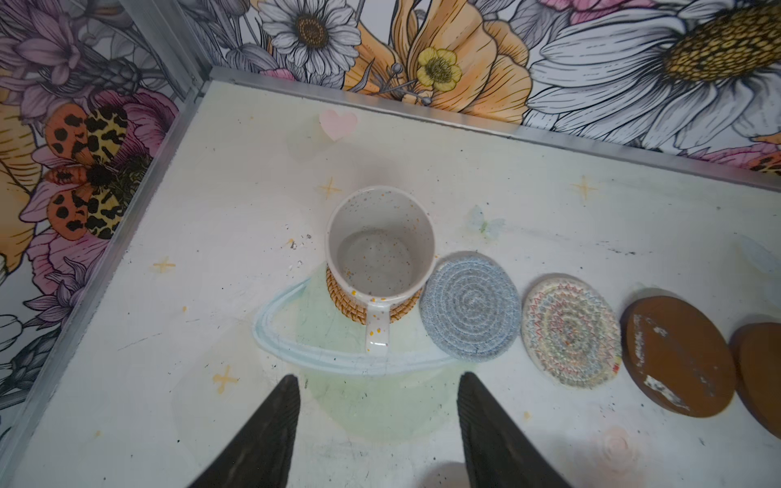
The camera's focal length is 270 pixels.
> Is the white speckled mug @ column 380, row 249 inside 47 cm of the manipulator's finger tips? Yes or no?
Yes.
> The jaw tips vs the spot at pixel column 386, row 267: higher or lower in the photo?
Lower.
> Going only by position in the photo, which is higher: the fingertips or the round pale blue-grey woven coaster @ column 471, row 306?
The round pale blue-grey woven coaster @ column 471, row 306.
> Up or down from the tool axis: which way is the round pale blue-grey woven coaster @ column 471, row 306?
Down.
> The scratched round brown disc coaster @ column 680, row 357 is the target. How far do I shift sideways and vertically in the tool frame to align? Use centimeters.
31 cm right / 14 cm down.
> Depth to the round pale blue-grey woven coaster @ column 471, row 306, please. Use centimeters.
29 cm.
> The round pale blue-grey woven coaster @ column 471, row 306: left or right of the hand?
Right.
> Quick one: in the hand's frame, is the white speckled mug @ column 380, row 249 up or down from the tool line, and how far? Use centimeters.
6 cm down.
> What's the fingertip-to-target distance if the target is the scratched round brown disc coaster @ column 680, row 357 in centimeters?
37 cm.
